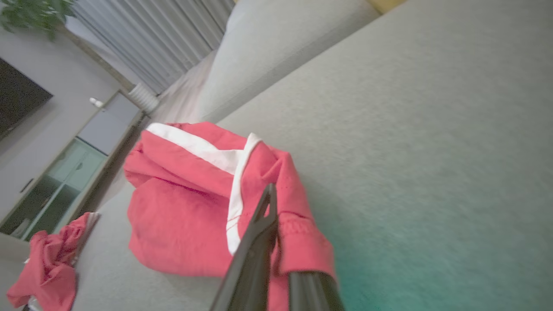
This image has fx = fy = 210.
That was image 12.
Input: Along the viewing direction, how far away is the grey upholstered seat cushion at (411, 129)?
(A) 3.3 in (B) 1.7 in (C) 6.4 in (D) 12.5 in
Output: C
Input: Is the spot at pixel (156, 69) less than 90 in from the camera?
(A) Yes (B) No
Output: B
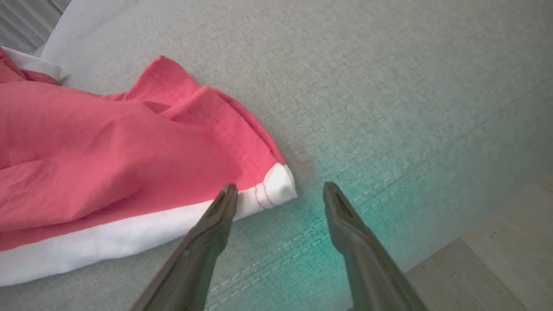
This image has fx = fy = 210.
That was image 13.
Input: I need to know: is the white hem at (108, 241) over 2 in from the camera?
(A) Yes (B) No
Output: A
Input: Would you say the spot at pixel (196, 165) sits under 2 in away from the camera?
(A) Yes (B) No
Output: B
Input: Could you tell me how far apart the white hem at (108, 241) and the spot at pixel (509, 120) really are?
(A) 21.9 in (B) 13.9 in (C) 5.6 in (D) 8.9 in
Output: D
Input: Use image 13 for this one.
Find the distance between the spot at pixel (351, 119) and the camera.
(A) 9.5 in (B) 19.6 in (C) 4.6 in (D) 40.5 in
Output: C
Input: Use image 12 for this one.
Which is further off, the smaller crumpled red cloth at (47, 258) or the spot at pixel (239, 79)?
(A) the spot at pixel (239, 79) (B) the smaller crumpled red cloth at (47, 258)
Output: A
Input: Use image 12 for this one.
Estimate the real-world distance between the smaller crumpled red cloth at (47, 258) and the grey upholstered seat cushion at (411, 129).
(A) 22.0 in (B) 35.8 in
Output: A
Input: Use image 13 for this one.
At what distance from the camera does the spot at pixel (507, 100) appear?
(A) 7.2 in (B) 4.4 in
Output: B
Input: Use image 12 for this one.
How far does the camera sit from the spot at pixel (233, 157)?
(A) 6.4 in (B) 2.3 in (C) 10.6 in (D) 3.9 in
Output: A
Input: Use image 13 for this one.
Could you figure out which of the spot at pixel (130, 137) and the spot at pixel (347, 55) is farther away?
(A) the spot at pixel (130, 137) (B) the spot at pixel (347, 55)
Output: B
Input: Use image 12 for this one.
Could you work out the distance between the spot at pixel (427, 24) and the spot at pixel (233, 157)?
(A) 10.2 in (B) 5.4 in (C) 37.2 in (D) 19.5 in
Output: A
